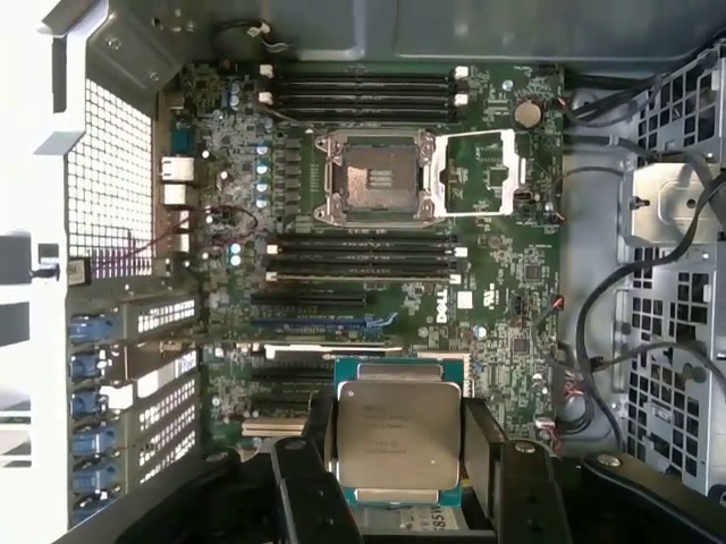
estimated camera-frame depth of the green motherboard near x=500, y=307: 36.0 cm.
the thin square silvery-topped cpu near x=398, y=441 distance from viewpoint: 15.4 cm.
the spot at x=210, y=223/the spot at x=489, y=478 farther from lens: The spot at x=210, y=223.
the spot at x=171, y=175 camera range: 32.5 cm.
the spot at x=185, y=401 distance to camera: 33.4 cm.
